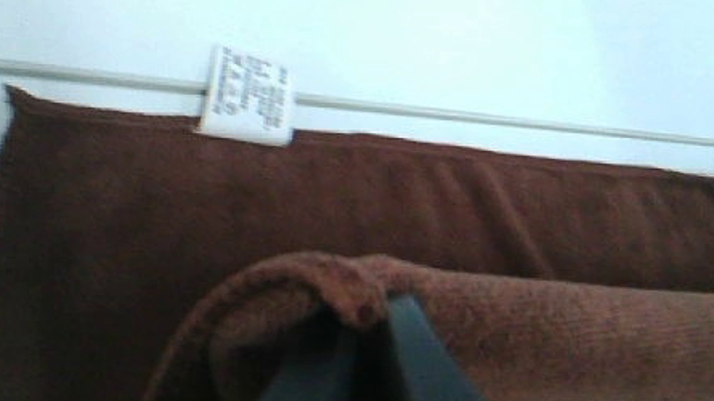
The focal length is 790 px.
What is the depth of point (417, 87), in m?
0.281
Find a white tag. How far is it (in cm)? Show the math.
Pixel: (251, 98)
Endpoints: (209, 89), (290, 106)
Span in pixels = √((290 - 209)² + (106 - 89)²) = 83 px
True span ≈ 2.6 cm
Distance = focal length · true span / span in pixels = 790 · 2.6 / 83 = 24.7 cm
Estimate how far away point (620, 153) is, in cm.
33.0
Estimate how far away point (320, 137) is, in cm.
25.1
